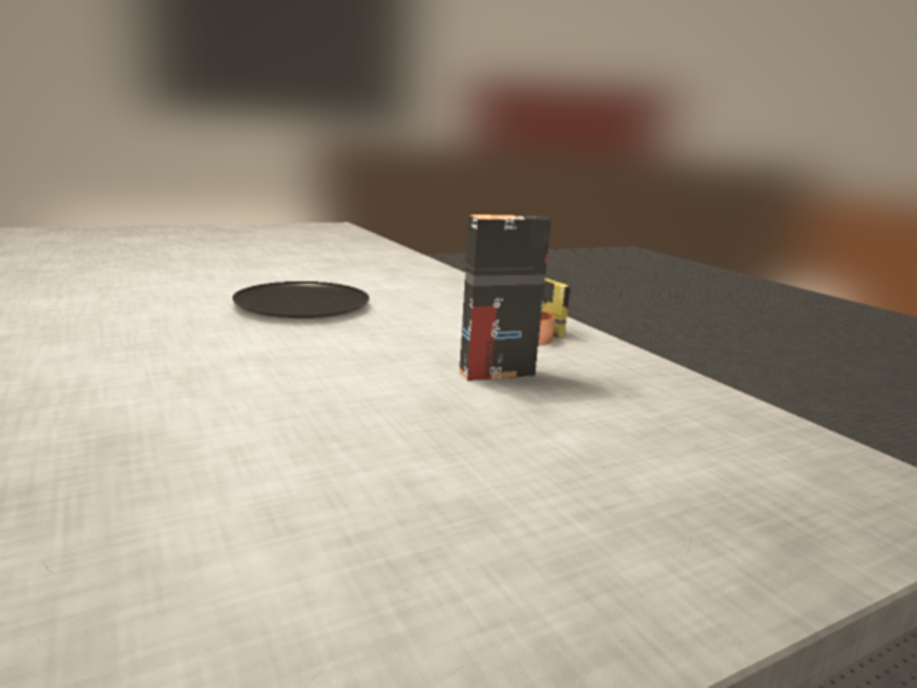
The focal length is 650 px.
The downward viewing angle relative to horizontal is 18 deg.
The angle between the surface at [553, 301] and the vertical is 0 deg.
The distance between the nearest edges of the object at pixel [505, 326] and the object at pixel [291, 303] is 17.3 cm.
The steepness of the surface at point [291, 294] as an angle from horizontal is 2 deg.
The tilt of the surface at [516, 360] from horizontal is 90 deg.
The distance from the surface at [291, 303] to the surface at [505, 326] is 28.3 cm.
